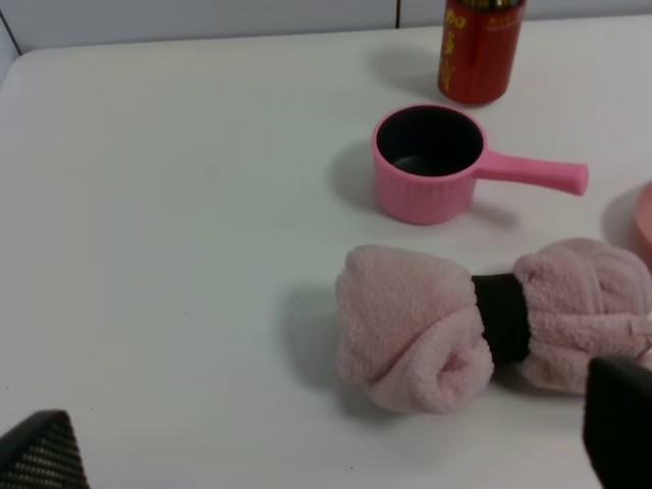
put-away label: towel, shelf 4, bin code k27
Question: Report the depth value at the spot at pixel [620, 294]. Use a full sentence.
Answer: The camera is separated from the spot at pixel [620, 294] by 36.5 cm.

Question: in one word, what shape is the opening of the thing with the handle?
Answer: round

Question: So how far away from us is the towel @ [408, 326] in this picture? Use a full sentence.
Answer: The towel @ [408, 326] appears at a camera distance of 36.8 cm.

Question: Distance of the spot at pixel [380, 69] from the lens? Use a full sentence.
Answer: In camera coordinates, the spot at pixel [380, 69] has a depth of 63.6 cm.

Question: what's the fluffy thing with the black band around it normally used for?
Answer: it's a towel, normally used for drying things off.

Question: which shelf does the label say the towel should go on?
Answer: shelf 4

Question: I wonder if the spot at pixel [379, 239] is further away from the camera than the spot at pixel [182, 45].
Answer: No

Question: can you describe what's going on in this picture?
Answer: a rolled pink towel with a black band sits on a white table, with a pink pot with a handle just behind it. there's a red can with yellow writing at the back, and part of another pink item shows at the right edge. dark gripper fingers poke in at the bottom corners.

